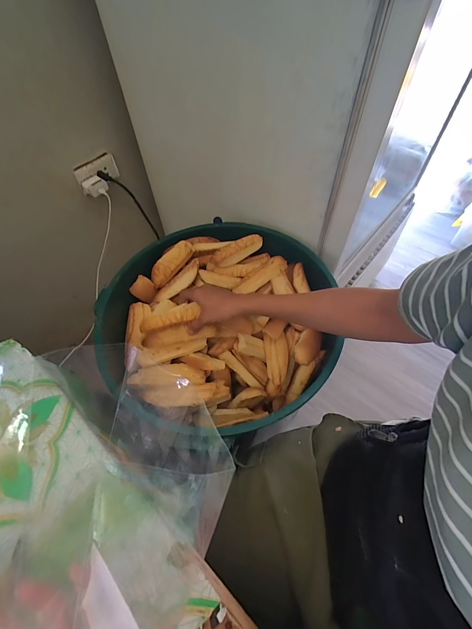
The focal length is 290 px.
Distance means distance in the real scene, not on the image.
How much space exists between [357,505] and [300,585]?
11.0 centimetres

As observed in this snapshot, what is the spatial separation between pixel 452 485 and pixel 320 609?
0.21 metres

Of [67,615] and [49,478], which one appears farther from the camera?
[49,478]

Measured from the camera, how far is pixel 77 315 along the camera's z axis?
100.4 cm

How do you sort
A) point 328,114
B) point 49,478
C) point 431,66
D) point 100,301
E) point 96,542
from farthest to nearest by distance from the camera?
point 431,66 > point 100,301 > point 328,114 > point 49,478 > point 96,542

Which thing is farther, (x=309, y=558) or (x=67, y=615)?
(x=309, y=558)

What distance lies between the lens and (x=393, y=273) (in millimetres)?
1164

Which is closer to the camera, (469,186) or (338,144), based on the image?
(338,144)

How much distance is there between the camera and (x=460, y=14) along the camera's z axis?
560 mm

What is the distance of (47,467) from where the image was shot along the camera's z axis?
31.6 cm

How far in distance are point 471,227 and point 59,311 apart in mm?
1583

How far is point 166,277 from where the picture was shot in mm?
621

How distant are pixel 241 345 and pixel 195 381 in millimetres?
107

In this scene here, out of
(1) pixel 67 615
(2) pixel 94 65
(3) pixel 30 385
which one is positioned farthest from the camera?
(2) pixel 94 65

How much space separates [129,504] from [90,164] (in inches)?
31.90

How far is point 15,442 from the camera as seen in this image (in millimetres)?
329

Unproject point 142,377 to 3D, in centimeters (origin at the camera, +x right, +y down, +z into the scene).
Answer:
(-17.2, 11.5, 54.0)

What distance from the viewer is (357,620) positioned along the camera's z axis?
0.927ft

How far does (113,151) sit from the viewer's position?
0.80m

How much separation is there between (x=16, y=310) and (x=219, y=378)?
705 mm

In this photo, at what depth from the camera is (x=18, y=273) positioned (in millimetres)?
839

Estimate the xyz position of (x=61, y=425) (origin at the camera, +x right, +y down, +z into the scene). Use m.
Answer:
(-0.200, 0.127, 0.338)

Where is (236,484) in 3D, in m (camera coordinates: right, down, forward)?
(0.001, 0.229, 0.397)
